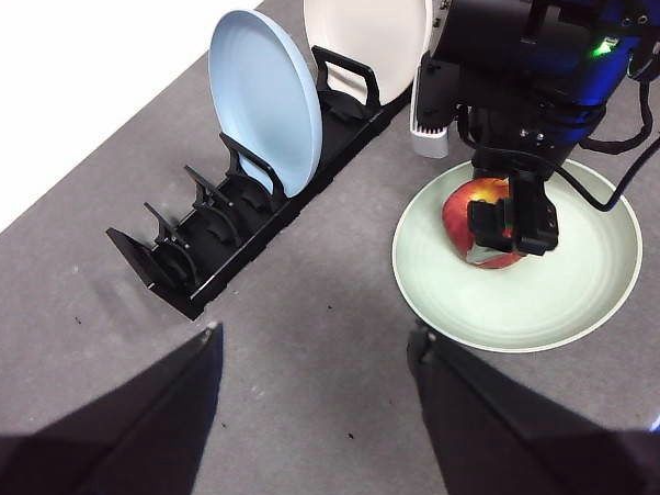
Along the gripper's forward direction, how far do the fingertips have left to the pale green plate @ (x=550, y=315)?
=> 245 millimetres
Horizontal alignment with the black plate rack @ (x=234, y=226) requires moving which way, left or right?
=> left
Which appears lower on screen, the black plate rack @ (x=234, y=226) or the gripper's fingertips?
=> the gripper's fingertips
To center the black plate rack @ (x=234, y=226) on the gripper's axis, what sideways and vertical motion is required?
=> left 94 millimetres; down 113 millimetres
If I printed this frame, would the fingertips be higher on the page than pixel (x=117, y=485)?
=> yes
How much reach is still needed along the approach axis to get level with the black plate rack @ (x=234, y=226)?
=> 418 millimetres
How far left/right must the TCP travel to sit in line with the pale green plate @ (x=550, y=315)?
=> right 191 millimetres
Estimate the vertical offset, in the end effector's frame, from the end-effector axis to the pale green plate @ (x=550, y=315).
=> down 130 millimetres
